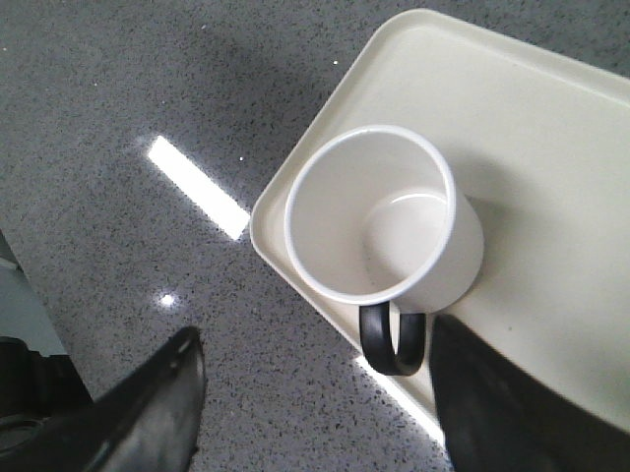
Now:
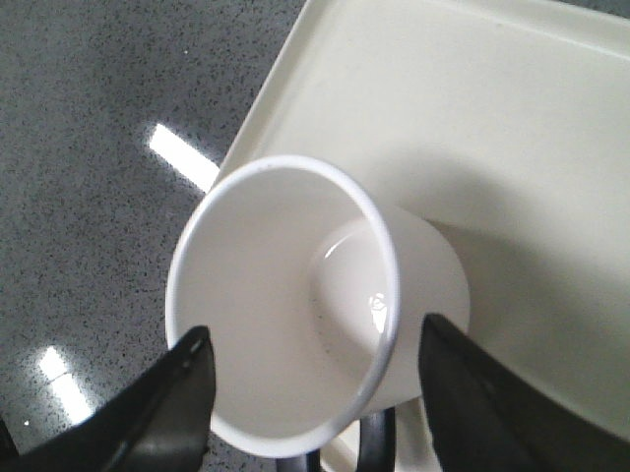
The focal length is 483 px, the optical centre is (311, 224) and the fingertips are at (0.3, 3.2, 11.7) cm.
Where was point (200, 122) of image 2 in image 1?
[274, 115]
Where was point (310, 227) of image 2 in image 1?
[372, 189]
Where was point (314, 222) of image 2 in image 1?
[375, 186]
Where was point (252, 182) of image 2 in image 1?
[352, 143]
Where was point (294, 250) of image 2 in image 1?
[358, 205]
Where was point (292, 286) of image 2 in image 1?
[352, 232]
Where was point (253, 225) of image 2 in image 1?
[341, 177]
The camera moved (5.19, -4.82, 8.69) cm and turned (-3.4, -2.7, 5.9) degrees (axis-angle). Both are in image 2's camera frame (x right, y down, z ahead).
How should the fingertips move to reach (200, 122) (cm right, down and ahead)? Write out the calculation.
In image 1: (274, 115)
Lens distortion: small
Corrected for the turn = (274, 115) rotated by (3.4, 2.7, -5.9) degrees = (284, 88)
Disparity in x = 284 − 200 = 84 px
Pixels from centre = 284 − 311 = -27 px
Depth = (focal length × move right − pixels from centre × move ahead) / disparity = (483 × 5.19 − (-27) × 8.69) / 84 = (2506.77 − (-234.63)) / 84 = 2741.4 / 84 = 32.6 cm
Right of the camera = (x − centre x) × depth / focal length = (200 − 311) × 32.6 / 483 = -7.5 cm
Down from the camera = (y − centre y) × depth / focal length = (122 − 224) × 32.6 / 483 = -6.9 cm
Offset = (right, down, depth) − fingertips = (-7.5, -6.9, 32.6) − (0.3, 3.2, 11.7) = (-7.8, -10.1, 20.9) cm
Between the fingers? no
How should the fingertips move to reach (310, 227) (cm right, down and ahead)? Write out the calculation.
In image 1: (372, 189)
Lens distortion: small
Corrected for the turn = (372, 189) rotated by (3.4, 2.7, -5.9) degrees = (390, 152)
Disparity in x = 390 − 310 = 80 px
Pixels from centre = 390 − 311 = 79 px
Depth = (focal length × move right − pixels from centre × move ahead) / disparity = (483 × 5.19 − 79 × 8.69) / 80 = (2506.77 − 686.51) / 80 = 1820.26 / 80 = 22.8 cm
Right of the camera = (x − centre x) × depth / focal length = (310 − 311) × 22.8 / 483 = 0.0 cm
Down from the camera = (y − centre y) × depth / focal length = (227 − 224) × 22.8 / 483 = 0.1 cm
Offset = (right, down, depth) − fingertips = (0.0, 0.1, 22.8) − (0.3, 3.2, 11.7) = (-0.3, -3.1, 11.1) cm
Between the fingers? no
